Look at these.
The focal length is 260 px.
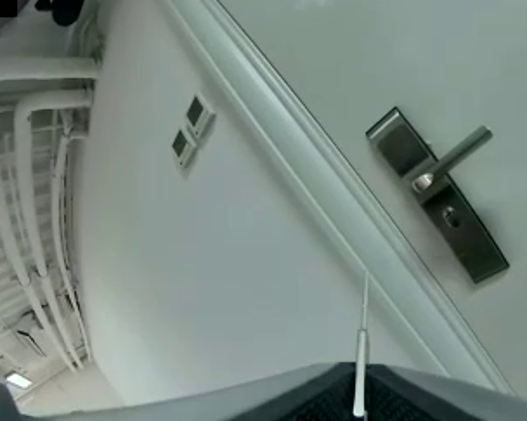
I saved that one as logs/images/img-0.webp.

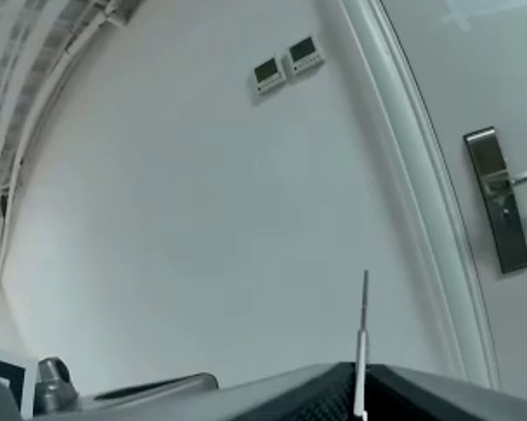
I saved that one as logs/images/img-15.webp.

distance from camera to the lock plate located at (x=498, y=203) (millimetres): 396
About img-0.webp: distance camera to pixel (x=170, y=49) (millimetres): 719
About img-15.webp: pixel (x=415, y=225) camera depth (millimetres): 490
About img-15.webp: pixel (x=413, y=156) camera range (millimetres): 490
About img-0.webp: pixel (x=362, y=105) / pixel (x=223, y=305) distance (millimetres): 695
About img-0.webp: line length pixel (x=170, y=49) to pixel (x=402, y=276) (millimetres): 830
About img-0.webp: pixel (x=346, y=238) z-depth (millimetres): 462
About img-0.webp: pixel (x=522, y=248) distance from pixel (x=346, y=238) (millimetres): 311
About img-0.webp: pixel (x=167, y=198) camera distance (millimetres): 870
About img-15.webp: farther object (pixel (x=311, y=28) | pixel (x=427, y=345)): pixel (x=311, y=28)
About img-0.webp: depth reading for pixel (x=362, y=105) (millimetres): 408
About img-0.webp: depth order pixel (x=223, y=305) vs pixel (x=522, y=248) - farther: pixel (x=223, y=305)
